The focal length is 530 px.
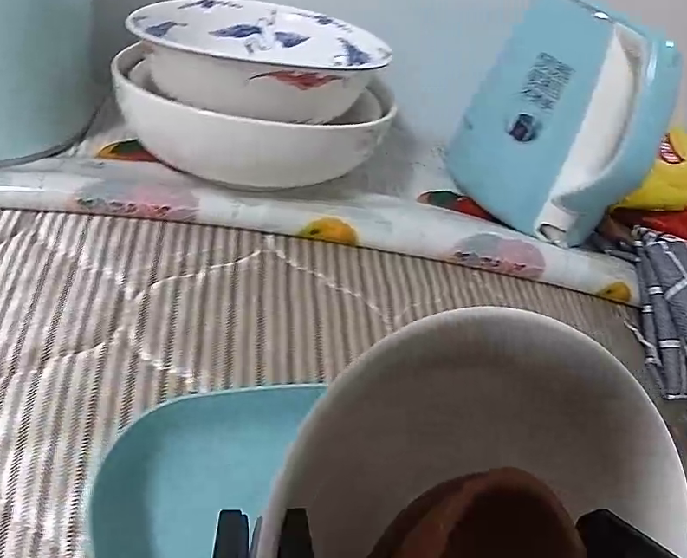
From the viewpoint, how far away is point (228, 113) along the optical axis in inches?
11.88

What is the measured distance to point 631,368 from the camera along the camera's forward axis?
37.1 centimetres

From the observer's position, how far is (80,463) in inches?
8.04

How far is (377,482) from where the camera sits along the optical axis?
0.409 ft

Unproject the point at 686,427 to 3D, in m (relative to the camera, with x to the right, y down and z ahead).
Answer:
(0.281, 0.099, 0.352)

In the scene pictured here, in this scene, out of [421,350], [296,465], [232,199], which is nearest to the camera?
[296,465]

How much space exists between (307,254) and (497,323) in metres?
0.225

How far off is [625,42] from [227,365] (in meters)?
0.341

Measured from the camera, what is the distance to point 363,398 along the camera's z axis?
11.5 centimetres

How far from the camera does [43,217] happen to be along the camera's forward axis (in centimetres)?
30.0

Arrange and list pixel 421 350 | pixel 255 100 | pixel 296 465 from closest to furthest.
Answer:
pixel 296 465 → pixel 421 350 → pixel 255 100

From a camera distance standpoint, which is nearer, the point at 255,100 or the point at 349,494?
the point at 349,494

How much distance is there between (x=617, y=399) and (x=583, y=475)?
2.8 cm

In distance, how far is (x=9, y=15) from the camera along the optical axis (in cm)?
25.8

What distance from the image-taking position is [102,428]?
219mm

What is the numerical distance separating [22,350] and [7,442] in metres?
0.053

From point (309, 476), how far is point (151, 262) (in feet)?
0.745

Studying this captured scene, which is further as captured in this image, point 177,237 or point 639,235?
point 639,235

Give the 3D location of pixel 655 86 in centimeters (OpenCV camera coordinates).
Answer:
(20.7, -13.6, 29.2)

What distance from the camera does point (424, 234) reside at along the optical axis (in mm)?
356

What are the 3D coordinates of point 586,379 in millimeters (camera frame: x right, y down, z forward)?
(66, 24, 132)

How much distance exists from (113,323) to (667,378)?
0.396 m

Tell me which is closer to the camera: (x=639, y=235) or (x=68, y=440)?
(x=68, y=440)
